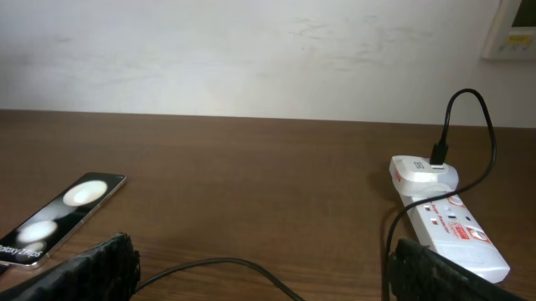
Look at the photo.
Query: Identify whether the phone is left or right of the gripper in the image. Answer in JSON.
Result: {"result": "left"}
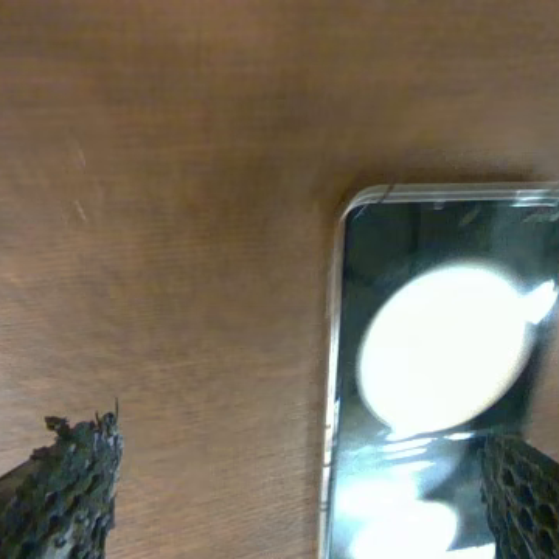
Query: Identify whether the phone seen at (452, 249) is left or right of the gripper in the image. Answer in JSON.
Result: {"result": "right"}
